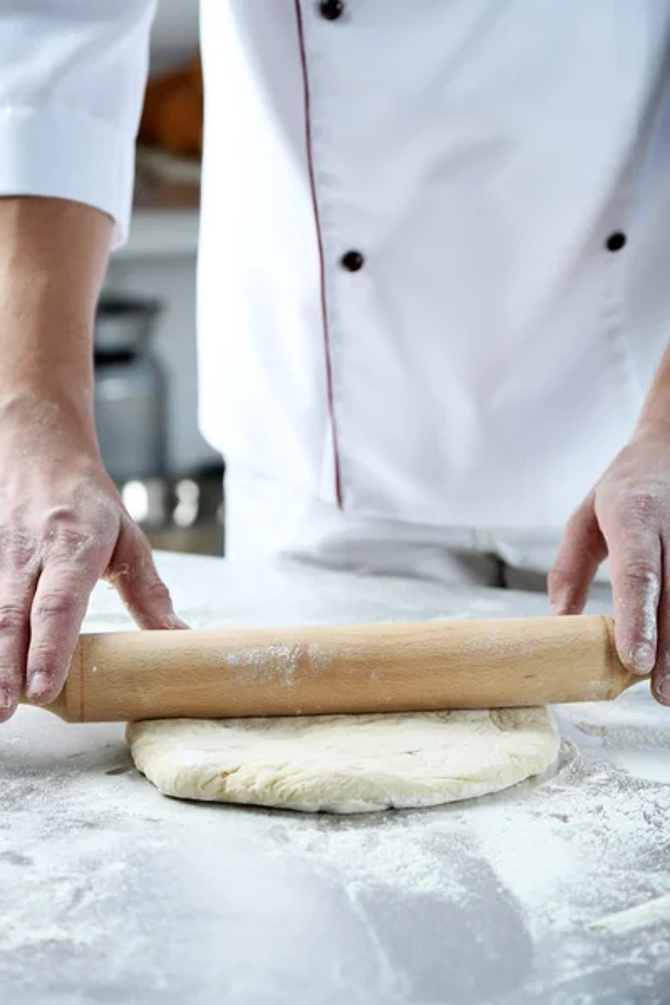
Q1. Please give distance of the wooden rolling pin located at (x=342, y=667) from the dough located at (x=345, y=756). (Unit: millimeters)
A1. 54 mm.

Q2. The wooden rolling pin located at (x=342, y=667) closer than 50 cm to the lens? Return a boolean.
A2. False

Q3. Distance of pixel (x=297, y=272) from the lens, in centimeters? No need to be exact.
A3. 132 cm.

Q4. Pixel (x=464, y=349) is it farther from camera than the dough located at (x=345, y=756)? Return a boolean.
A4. True

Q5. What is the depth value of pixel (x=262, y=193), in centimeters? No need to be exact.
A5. 133 cm.

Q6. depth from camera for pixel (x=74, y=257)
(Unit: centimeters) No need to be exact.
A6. 120 cm.

